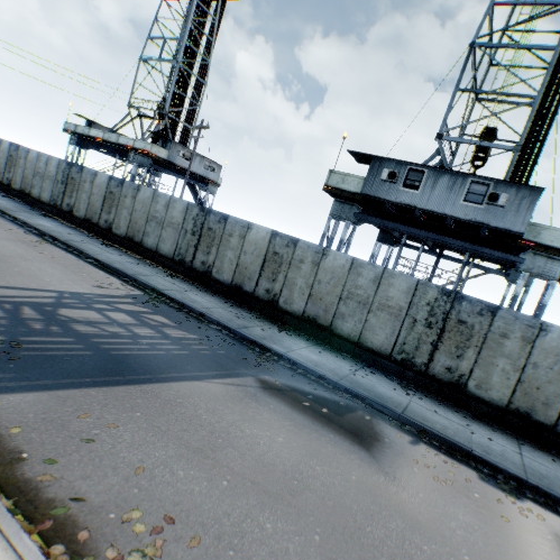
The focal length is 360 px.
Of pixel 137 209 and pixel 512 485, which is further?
pixel 137 209

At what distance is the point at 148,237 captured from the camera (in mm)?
18409

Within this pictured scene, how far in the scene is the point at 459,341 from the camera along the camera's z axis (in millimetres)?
11016

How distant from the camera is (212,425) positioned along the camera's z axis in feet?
21.1

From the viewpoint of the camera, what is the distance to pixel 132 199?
62.8ft

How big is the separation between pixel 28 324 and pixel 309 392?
6578mm

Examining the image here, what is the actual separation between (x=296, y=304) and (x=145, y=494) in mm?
9902

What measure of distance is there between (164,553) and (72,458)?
1.84 metres

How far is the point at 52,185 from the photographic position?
22.9 meters

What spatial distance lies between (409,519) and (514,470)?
407 cm

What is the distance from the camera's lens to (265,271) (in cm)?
1483

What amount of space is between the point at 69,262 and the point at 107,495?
11994 millimetres

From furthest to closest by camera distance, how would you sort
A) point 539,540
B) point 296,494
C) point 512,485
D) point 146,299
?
point 146,299 > point 512,485 > point 539,540 > point 296,494

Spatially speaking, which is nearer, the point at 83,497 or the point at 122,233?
the point at 83,497

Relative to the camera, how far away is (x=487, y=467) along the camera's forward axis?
7.90 meters

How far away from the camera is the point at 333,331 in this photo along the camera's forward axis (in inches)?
519

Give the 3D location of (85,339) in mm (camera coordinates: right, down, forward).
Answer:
(-4309, 1349, 8277)

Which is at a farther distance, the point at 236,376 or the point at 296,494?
the point at 236,376

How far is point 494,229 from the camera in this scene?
546 inches

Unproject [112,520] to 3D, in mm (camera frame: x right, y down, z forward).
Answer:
(-1863, 2705, 4085)

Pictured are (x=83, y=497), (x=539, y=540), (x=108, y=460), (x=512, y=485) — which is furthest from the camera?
(x=512, y=485)

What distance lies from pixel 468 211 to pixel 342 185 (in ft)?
18.8

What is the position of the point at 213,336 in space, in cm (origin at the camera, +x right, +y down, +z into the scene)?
(-199, 174, 1109)
